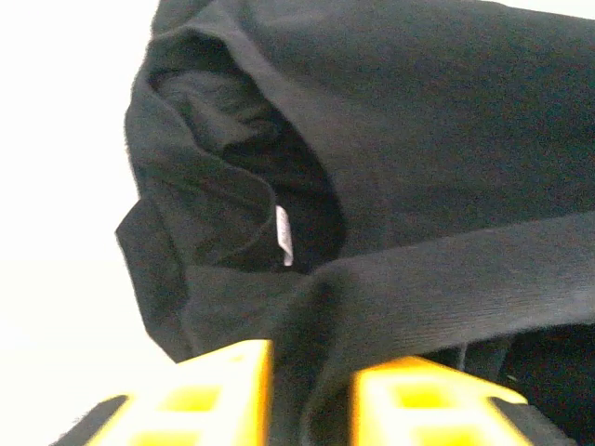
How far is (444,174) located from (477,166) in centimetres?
1.6

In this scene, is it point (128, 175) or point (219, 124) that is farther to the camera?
point (128, 175)

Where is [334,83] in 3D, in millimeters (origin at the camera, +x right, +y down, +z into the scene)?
(16, -69, 178)

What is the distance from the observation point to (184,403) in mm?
66

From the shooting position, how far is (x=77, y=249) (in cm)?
19.1

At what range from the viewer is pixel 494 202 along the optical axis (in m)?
0.16

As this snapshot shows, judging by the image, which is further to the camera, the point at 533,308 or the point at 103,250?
the point at 103,250

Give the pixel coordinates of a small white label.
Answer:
(284, 235)

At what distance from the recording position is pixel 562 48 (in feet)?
0.56

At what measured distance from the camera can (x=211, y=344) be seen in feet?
0.48

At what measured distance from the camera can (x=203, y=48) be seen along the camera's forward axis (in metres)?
0.20

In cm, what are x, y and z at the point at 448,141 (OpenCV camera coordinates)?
(6.8, -3.8, 16.8)

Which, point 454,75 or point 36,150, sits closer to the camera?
point 454,75

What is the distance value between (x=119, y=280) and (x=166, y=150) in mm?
75

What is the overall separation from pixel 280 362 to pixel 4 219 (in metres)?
0.18

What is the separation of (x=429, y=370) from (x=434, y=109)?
0.441ft

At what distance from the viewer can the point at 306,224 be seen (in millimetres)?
184

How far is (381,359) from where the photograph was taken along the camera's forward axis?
7.0cm
